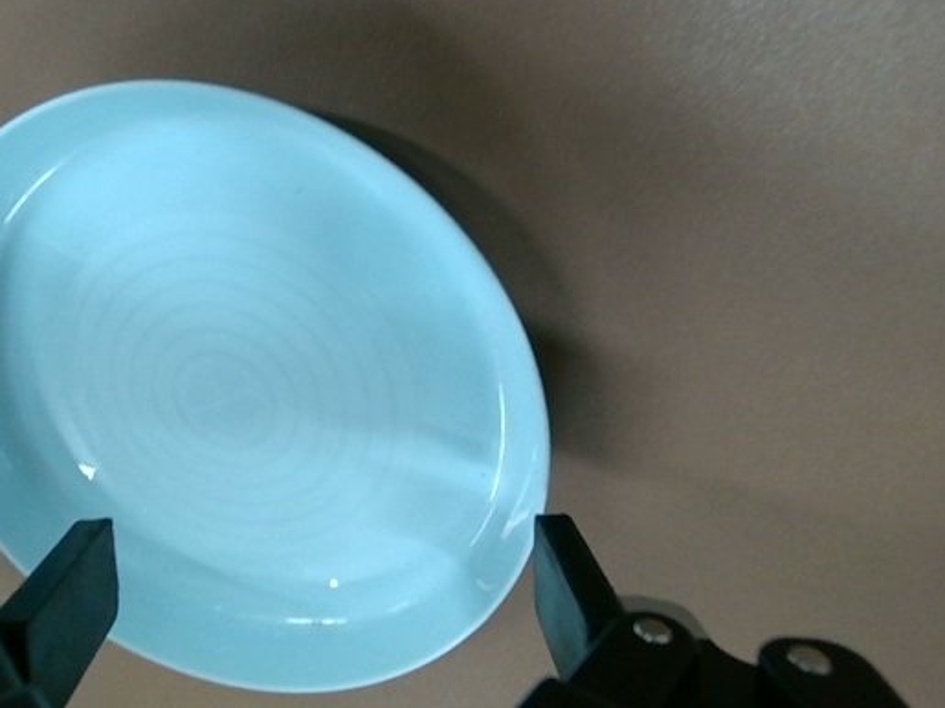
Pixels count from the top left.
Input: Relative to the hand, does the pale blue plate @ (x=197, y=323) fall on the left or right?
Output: Confirmed: left.
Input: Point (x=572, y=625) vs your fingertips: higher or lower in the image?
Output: In the image, point (x=572, y=625) appears lower than the fingertips.
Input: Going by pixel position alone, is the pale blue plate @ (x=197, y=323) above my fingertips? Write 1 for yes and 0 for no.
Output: 1.
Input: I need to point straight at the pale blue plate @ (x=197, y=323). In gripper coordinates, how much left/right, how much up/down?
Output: The gripper should go 3.7 cm left and 4.1 cm up.
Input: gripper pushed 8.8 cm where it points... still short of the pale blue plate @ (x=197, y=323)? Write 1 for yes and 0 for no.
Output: 0
